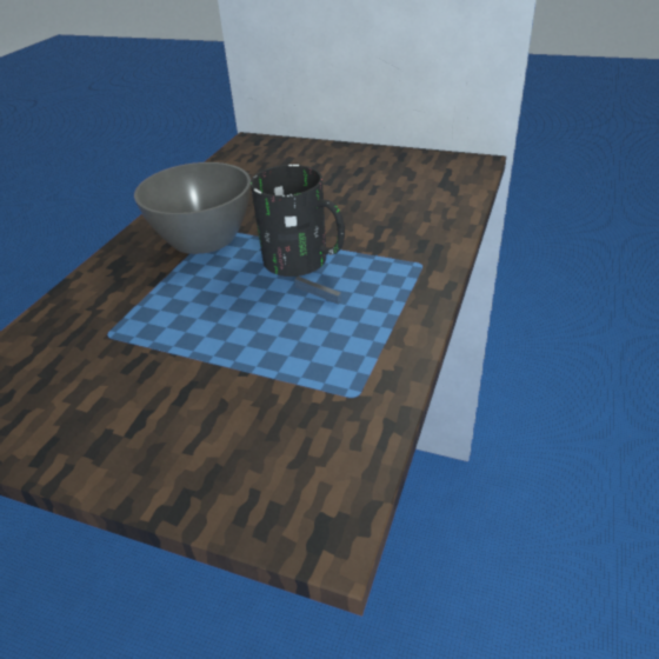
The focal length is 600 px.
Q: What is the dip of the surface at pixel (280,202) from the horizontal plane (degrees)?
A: ~89°
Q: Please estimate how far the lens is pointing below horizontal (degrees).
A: ~39°
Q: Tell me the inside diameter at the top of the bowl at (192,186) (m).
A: ~0.16 m
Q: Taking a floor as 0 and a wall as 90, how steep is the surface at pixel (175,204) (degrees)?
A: ~64°
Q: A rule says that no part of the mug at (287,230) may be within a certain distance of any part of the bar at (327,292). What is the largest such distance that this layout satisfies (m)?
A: ~0.02 m
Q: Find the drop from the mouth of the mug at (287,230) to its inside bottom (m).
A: ~0.12 m
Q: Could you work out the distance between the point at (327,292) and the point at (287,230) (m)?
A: ~0.10 m
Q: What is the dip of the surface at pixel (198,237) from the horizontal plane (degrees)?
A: ~66°
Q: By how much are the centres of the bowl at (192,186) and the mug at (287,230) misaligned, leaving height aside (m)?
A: ~0.16 m
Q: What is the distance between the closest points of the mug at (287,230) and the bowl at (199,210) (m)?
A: ~0.03 m
